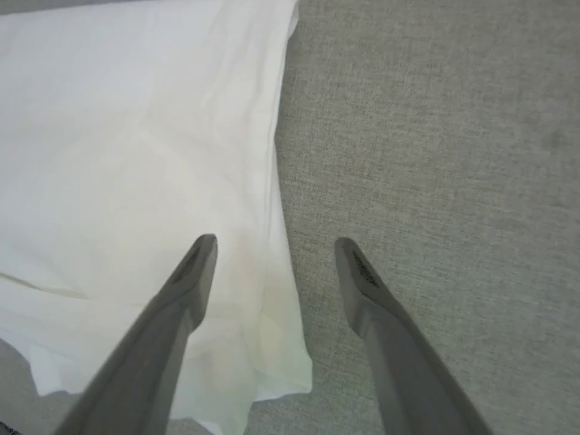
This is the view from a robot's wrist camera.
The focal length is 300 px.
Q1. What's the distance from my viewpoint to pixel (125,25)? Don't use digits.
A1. sixteen centimetres

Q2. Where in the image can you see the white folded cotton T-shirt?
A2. (59,132)

